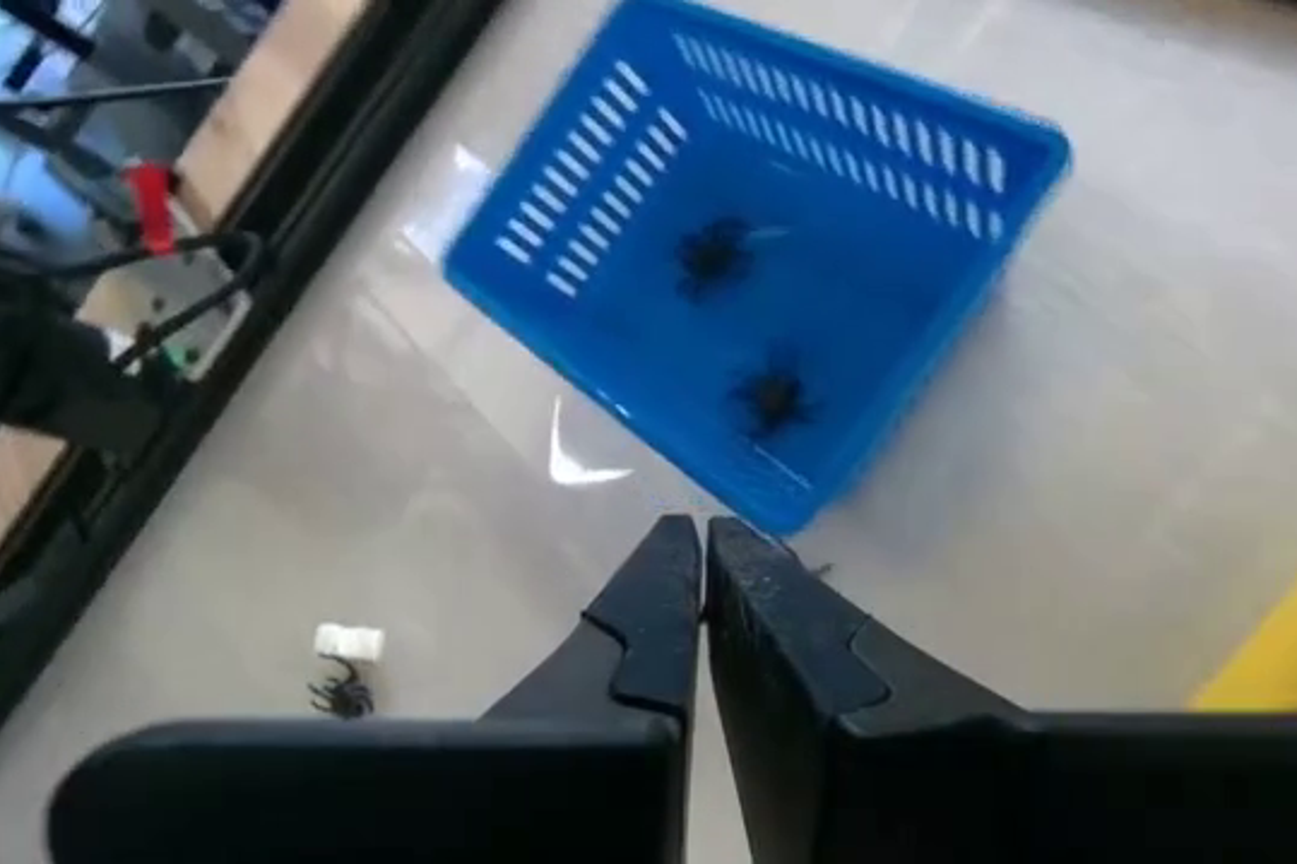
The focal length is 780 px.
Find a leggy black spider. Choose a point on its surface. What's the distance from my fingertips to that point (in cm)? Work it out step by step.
Where the fingertips would meet: pixel (716, 563), depth ≈ 10.9 cm
Leggy black spider: pixel (771, 393), depth ≈ 24.7 cm
Forward = object depth − fingertip depth = 24.7 − 10.9 = 13.8 cm
Right of the fingertips ≈ 3.1 cm
Down from the fingertips ≈ -3.0 cm
Total distance = √(forward² + right² + down²) = √(13.8² + 3.1² + (-3.0)²) = 14.5 cm
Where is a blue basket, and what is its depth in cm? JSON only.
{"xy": [737, 155], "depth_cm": 27.8}
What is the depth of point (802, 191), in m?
0.26
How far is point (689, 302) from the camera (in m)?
0.27
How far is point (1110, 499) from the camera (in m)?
0.20
